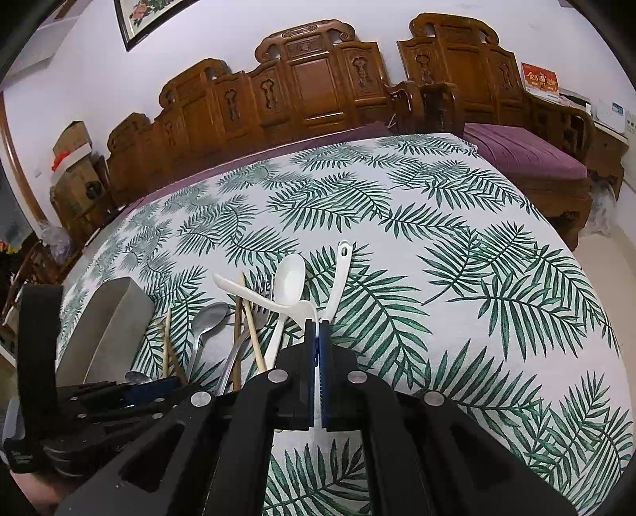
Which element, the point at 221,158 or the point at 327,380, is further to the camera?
the point at 221,158

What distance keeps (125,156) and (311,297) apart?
201.7 centimetres

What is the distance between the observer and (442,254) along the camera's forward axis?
0.228 metres

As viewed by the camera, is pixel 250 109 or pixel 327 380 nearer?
pixel 327 380

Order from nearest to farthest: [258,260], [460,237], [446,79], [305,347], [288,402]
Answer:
[288,402] < [305,347] < [460,237] < [258,260] < [446,79]

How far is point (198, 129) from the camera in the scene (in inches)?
45.93

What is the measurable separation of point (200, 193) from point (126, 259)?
10.24 inches

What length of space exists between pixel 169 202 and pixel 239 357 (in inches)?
24.42

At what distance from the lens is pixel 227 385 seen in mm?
184

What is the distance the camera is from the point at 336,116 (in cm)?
104.1

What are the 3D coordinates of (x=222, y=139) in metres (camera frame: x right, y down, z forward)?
(-0.534, -0.734, 1.184)

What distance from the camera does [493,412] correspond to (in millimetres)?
114

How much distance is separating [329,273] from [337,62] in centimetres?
120.7

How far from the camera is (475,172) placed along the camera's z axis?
333 mm

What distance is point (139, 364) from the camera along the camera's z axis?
219 millimetres

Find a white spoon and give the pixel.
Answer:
(254, 292)

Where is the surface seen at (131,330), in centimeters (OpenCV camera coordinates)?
(-22.9, 7.7, 23.3)

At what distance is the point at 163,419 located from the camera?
52mm
